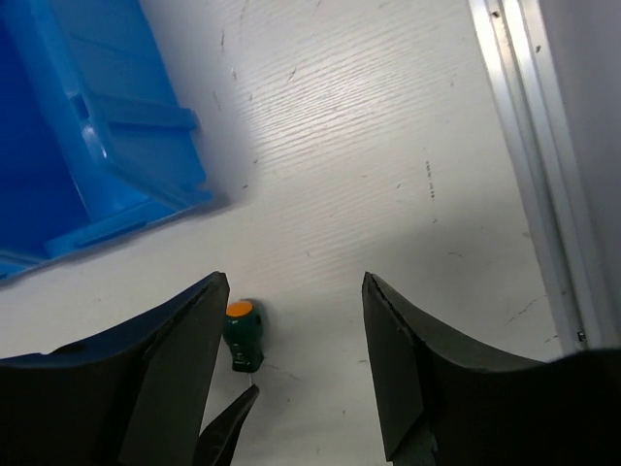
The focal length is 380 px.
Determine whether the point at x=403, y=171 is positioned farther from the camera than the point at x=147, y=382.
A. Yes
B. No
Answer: A
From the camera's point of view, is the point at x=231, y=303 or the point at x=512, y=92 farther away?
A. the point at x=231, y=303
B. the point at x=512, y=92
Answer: A
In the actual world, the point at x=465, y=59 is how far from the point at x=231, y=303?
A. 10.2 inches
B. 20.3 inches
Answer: A
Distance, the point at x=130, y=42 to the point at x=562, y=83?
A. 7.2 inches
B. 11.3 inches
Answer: B
